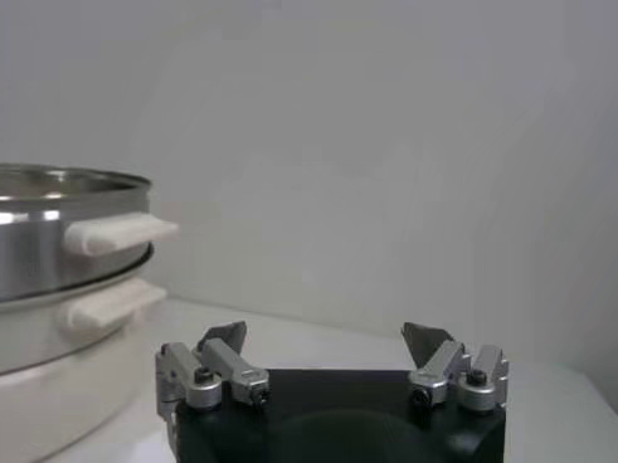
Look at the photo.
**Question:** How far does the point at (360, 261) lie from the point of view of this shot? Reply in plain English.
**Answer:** Somewhere near 62.2 cm.

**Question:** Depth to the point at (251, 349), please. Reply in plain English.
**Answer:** It's about 55.6 cm away.

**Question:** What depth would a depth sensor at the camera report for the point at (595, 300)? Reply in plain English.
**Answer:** The camera is 56.0 cm from the point at (595, 300).

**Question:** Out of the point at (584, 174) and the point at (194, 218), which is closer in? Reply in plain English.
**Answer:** The point at (584, 174) is closer to the camera.

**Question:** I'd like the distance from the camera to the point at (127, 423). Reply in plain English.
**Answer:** Depth: 39.4 cm.

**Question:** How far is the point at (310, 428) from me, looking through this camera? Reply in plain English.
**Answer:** 13.3 cm.

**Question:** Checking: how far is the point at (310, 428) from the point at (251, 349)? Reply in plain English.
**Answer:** I'd say 44.1 cm.

